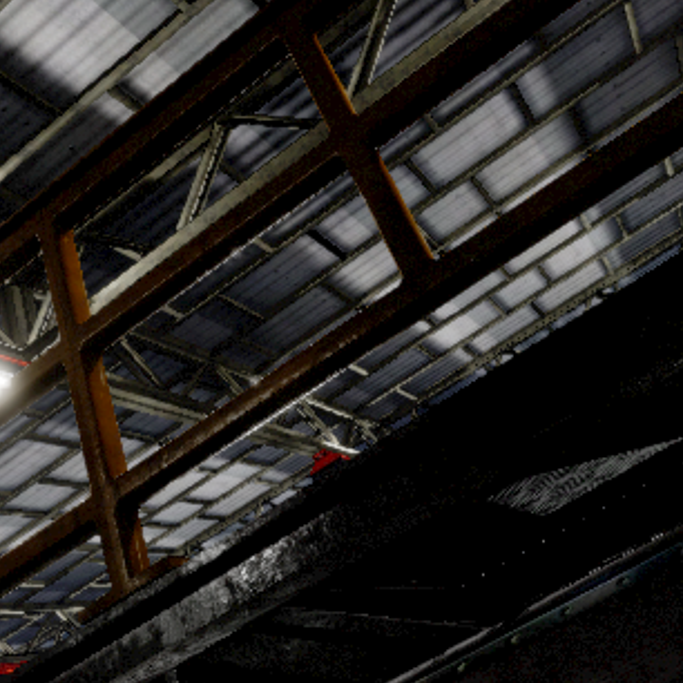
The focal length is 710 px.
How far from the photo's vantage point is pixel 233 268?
8784 mm

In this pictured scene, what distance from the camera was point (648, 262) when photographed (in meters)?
12.0

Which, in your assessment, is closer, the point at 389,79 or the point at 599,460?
the point at 599,460

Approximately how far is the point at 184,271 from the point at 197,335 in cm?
775

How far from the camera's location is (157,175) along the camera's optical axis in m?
7.06

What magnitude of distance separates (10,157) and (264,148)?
88.3 inches

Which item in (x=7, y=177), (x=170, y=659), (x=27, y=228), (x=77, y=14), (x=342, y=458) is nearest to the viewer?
(x=170, y=659)

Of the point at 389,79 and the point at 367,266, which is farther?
the point at 367,266

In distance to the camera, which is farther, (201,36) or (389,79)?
(201,36)

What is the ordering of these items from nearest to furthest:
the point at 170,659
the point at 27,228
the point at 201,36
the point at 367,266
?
the point at 170,659 → the point at 27,228 → the point at 201,36 → the point at 367,266

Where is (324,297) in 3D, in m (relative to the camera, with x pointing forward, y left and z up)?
(9.89, 0.16, 0.59)

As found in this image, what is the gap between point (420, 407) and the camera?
46.0ft

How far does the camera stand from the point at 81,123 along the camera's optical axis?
6575 mm

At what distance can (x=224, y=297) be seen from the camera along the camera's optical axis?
9.09 meters

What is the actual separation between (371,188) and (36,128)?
5.58 meters

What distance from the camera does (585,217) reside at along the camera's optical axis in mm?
10306

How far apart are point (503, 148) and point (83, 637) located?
778 centimetres

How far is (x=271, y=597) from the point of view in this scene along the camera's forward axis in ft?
5.13

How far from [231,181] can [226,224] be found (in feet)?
19.3

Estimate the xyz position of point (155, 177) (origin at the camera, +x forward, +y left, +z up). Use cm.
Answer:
(707, 170, 154)

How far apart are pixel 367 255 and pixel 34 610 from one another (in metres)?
10.6

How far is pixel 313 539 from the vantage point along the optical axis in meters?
1.60

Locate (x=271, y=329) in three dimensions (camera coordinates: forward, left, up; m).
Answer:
(10.08, 0.90, 0.16)
